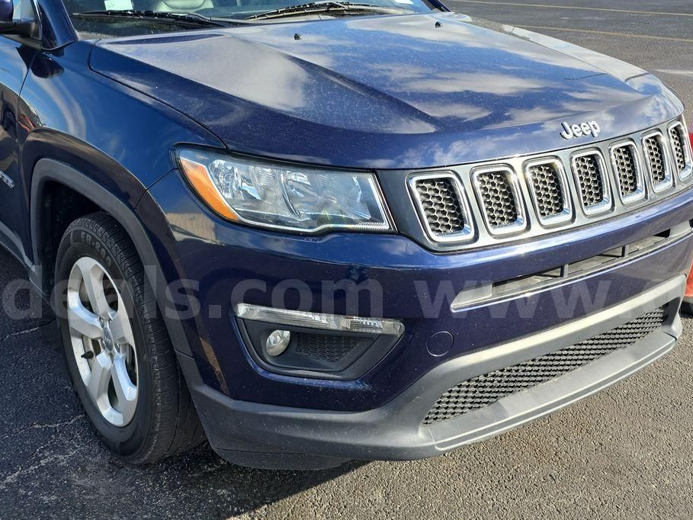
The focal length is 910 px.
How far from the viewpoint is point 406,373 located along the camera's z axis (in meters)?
2.26

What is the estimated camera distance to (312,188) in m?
2.21

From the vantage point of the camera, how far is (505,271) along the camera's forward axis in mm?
2279

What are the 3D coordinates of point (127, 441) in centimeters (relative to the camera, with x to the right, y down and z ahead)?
(-67, 55, 275)

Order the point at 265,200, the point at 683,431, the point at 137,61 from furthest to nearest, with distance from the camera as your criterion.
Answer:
the point at 683,431, the point at 137,61, the point at 265,200

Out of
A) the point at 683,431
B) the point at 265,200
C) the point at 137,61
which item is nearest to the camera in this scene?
the point at 265,200

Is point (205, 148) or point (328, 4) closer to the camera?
point (205, 148)

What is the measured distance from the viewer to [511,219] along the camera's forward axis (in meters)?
2.32

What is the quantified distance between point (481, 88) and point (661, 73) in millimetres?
8246

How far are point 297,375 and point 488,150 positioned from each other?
73cm

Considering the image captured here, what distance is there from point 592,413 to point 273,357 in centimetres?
149

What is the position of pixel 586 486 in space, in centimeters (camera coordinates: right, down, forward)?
(73, 69, 292)

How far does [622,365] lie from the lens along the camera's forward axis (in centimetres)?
277

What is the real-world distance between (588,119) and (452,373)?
81cm

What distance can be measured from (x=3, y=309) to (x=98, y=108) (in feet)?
5.81

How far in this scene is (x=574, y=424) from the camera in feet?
10.7

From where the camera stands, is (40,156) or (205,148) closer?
(205,148)

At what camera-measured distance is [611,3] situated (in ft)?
58.0

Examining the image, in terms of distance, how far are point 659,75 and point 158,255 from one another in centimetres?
877

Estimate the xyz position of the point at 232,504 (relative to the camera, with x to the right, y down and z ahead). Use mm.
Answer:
(-346, 734, 2750)

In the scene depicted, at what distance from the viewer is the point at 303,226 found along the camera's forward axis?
2.20 metres

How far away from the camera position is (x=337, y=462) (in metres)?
2.41

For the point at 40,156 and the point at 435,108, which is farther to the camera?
the point at 40,156
